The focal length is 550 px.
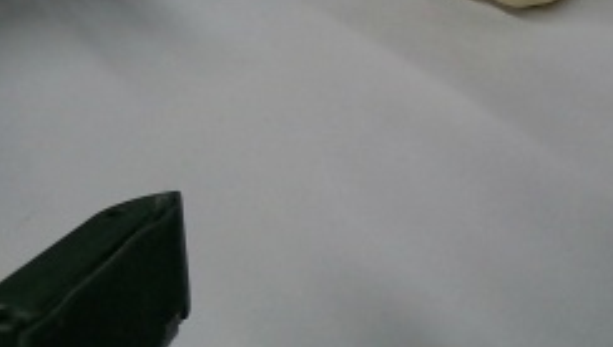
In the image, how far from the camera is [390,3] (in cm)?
25.5

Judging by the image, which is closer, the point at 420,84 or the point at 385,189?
the point at 385,189

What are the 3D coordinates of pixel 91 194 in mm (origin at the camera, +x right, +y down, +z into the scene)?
(-87, 9, 242)

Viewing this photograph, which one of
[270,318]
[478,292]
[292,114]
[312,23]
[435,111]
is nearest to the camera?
[478,292]

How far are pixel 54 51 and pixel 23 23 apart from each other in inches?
2.04

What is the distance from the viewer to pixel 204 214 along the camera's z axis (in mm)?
213

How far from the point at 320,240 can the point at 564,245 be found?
0.079 m

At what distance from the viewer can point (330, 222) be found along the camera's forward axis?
0.190 metres

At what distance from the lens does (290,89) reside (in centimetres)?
24.1

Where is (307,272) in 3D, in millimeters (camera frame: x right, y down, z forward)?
(1, 33, 182)

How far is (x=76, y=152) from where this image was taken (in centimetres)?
26.3

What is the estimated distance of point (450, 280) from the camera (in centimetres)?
16.2

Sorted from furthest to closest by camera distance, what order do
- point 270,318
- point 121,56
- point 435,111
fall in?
point 121,56 > point 435,111 > point 270,318

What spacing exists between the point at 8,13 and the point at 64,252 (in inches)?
14.00

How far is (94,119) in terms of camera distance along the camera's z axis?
27.4 cm

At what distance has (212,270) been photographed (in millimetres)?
196

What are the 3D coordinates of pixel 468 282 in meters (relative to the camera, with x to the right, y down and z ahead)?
(0.049, 0.033, 0.159)

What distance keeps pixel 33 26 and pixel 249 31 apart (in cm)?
15.5

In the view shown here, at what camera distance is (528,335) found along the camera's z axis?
143 millimetres

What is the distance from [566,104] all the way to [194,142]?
0.150m

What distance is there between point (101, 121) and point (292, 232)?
12.7cm

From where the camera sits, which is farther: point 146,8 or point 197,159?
point 146,8
